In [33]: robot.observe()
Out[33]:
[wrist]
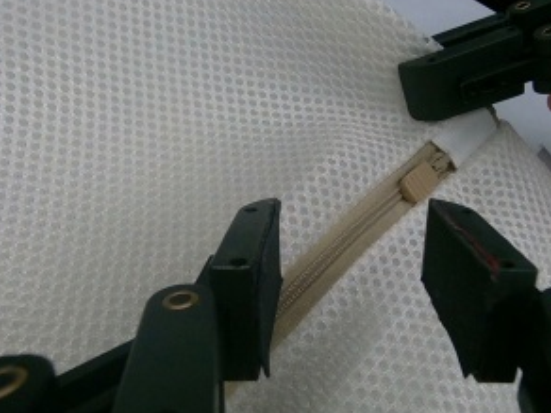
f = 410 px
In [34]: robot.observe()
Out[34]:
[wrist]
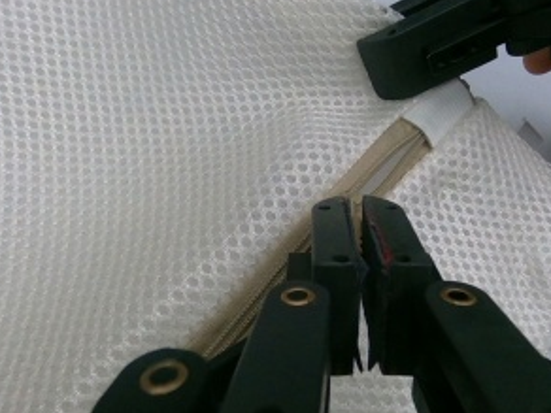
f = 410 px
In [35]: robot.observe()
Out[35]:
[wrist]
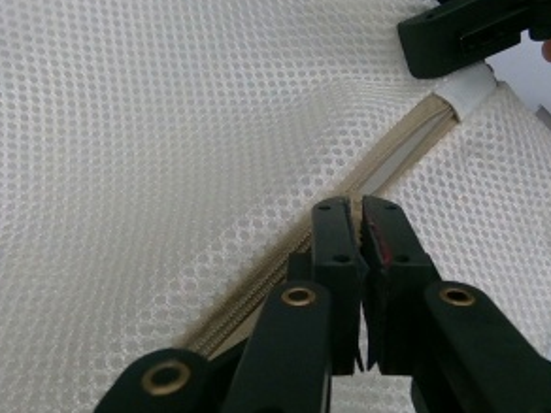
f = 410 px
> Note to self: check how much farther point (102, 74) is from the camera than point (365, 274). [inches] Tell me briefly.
I'd say 3 inches.
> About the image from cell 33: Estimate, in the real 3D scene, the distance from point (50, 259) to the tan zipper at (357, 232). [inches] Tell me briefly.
Straight line: 4 inches.
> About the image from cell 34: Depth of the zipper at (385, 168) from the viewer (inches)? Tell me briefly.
It's 5 inches away.
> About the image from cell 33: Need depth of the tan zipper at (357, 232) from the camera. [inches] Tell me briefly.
It's about 6 inches away.
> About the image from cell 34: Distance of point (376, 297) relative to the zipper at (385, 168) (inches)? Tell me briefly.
~2 inches
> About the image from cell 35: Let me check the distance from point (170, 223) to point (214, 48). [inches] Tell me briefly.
4 inches
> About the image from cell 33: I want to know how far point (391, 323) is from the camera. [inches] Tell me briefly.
The camera is 5 inches from point (391, 323).
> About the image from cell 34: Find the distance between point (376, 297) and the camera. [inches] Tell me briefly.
I'd estimate 3 inches.
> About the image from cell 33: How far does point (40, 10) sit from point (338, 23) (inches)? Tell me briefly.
Roughly 5 inches in a straight line.
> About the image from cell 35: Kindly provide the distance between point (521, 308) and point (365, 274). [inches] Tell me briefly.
roughly 3 inches
